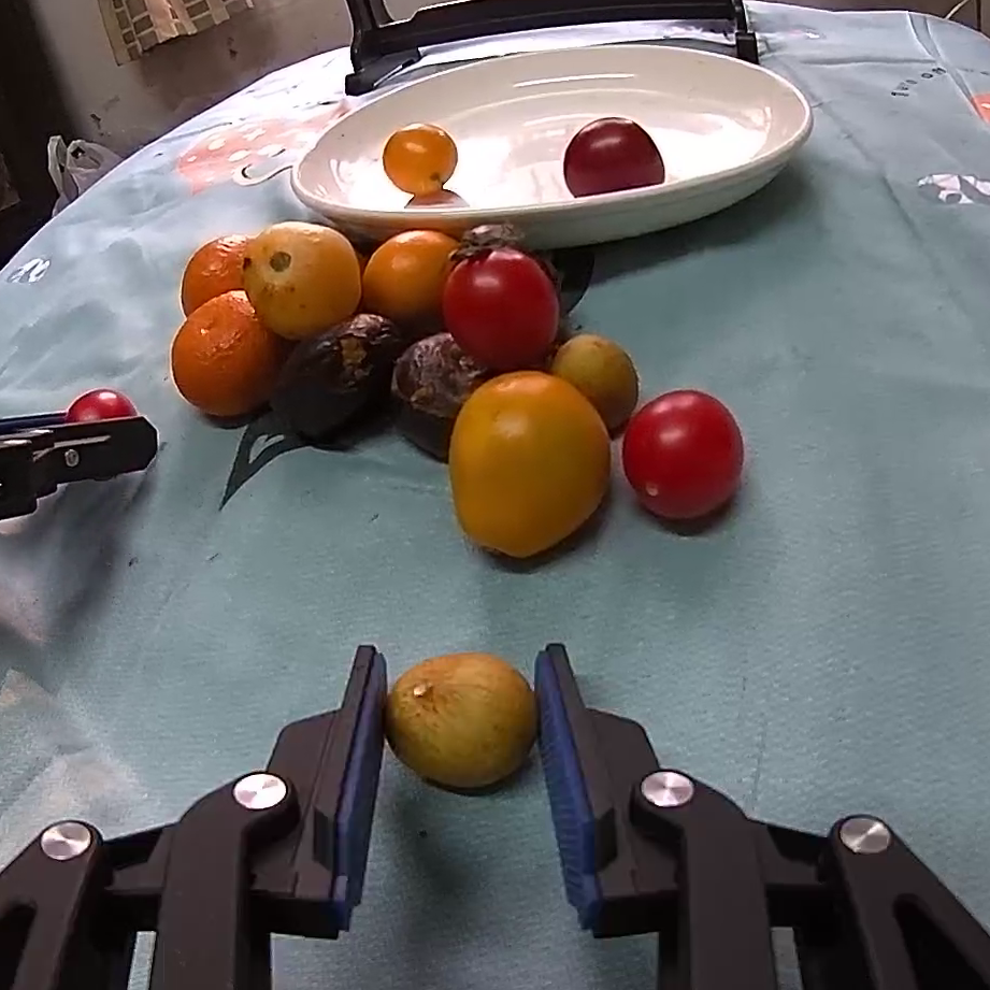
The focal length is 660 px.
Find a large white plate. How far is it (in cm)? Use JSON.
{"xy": [728, 124], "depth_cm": 28.6}
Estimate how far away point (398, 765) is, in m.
0.13
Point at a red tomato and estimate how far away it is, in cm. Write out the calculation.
Position in the image: (686, 440)
Endpoints: (652, 401), (716, 508)
Size in pixels = sqrt((716 - 652)**2 + (508 - 401)**2) = 125 px
Real size ~ 2.8 cm
Distance = focal length * real size / size in pixels = 660 * 2.8 / 125 = 14.8 cm
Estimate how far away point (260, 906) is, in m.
0.06
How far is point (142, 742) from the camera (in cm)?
14.1
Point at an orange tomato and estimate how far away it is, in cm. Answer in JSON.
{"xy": [417, 153], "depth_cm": 27.4}
